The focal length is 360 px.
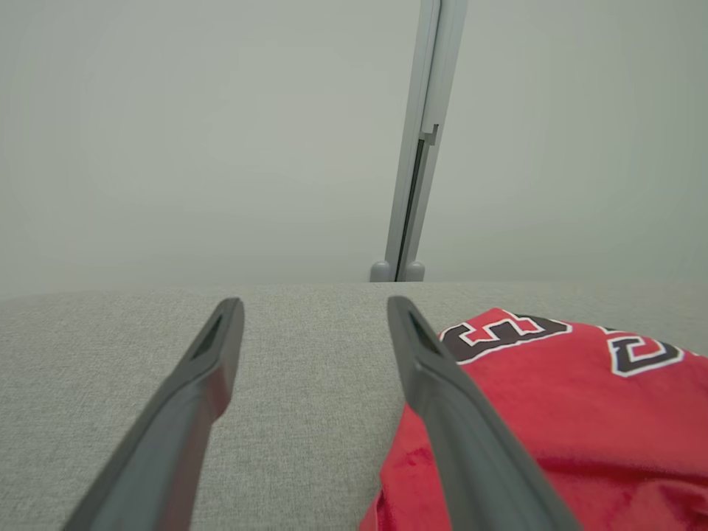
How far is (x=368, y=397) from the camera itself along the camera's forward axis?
0.245 meters

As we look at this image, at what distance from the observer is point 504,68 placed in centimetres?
62.6

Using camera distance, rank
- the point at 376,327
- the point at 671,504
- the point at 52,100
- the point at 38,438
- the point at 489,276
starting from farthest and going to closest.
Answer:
the point at 489,276
the point at 52,100
the point at 376,327
the point at 38,438
the point at 671,504

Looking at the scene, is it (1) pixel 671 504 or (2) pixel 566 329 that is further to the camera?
(2) pixel 566 329

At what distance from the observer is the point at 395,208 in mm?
716

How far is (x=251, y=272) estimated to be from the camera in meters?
0.725

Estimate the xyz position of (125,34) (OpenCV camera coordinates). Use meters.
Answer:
(-0.338, -0.345, 0.514)

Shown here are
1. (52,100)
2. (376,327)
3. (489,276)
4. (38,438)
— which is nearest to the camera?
(38,438)

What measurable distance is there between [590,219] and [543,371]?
0.716 metres

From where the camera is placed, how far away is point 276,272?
734 millimetres

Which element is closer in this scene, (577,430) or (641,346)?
(577,430)

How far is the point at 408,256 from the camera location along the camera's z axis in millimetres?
770

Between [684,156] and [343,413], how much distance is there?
2.934 ft

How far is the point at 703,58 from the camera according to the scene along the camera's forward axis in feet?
2.177

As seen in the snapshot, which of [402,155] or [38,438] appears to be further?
[402,155]

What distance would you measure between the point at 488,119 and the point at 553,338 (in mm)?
542

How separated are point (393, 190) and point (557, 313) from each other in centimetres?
39.4

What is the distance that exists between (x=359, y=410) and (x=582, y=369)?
13.2cm

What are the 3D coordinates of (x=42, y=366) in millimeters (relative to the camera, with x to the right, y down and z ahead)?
(-237, 77, 249)

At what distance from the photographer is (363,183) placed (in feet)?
2.232

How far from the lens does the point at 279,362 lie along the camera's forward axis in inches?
10.69

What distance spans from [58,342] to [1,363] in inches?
1.61

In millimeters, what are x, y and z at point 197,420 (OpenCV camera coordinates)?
(-29, 29, 64)
